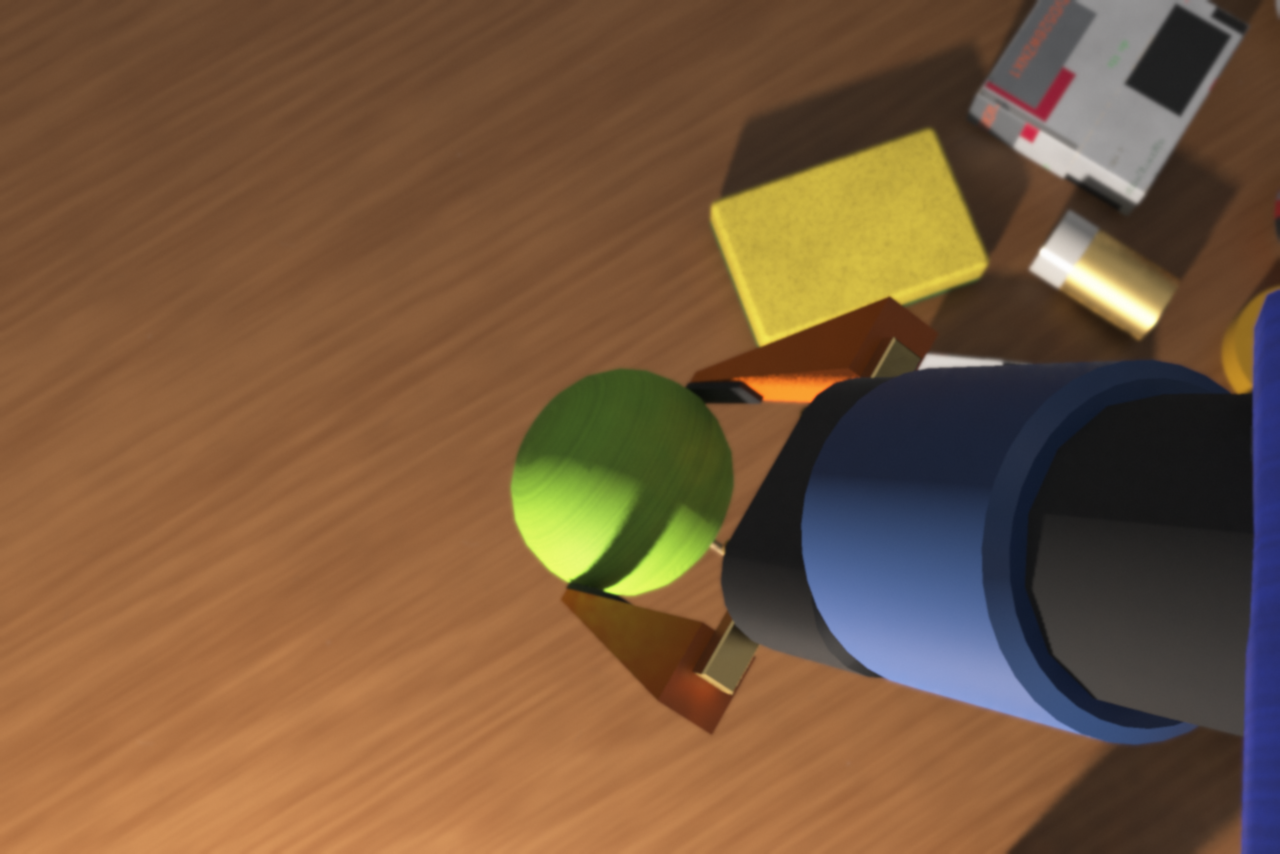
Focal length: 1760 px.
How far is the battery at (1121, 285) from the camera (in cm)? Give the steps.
True span ≈ 6.1 cm
Edges: (1049, 239), (1162, 312)
Span in pixels = √((1162 − 1049)² + (312 − 239)²) = 135 px
Depth = focal length × true span ÷ span in pixels = 1760 × 6.1 ÷ 135 = 79.5 cm
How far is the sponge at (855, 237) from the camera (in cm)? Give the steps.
True span ≈ 11.4 cm
Edges: (732, 280), (963, 200)
Span in pixels = √((963 − 732)² + (280 − 200)²) = 244 px
Depth = focal length × true span ÷ span in pixels = 1760 × 11.4 ÷ 244 = 82.2 cm
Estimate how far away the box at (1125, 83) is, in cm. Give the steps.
True span ≈ 9.0 cm
Edges: (1025, 21), (1188, 123)
Span in pixels = √((1188 − 1025)² + (123 − 21)²) = 192 px
Depth = focal length × true span ÷ span in pixels = 1760 × 9.0 ÷ 192 = 82.5 cm
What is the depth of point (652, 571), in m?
0.460
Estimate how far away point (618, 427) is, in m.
0.452
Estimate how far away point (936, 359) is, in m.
0.804
